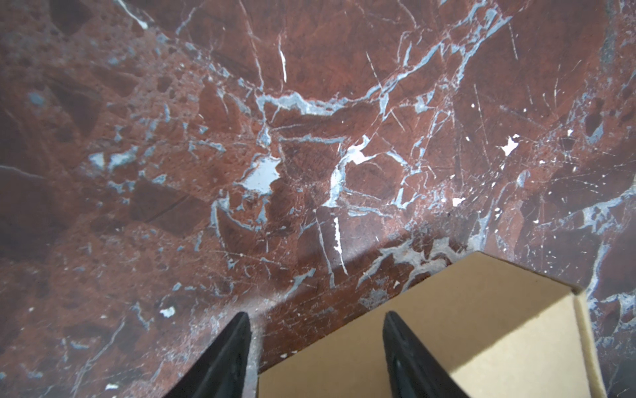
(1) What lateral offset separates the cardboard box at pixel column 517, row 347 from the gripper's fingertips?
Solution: 0.086 m right
